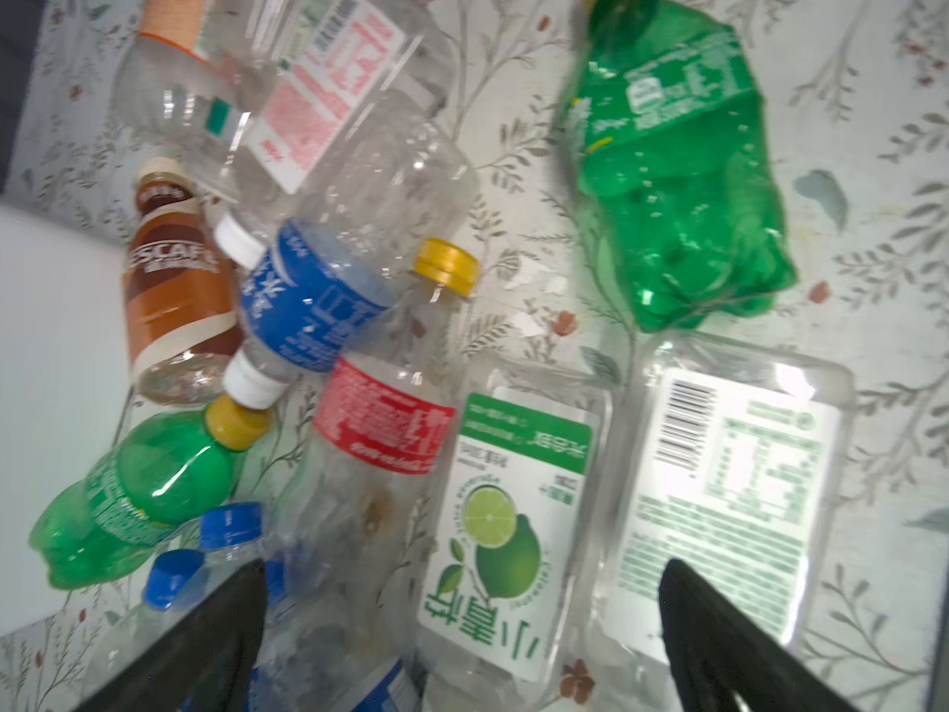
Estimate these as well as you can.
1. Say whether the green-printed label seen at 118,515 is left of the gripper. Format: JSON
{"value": true}
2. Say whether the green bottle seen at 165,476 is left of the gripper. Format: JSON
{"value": true}
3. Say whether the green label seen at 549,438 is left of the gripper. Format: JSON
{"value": false}
